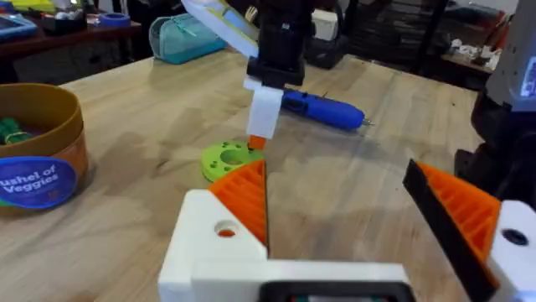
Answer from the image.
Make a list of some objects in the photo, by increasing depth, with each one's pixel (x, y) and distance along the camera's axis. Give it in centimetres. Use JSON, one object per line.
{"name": "brown round container", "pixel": [54, 111], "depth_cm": 38.4}
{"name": "green plastic disc", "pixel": [219, 160], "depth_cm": 41.5}
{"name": "blue glue gun", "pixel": [342, 116], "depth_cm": 55.0}
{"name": "teal pencil case", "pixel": [180, 39], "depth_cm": 71.7}
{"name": "blue tape roll", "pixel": [113, 19], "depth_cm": 134.6}

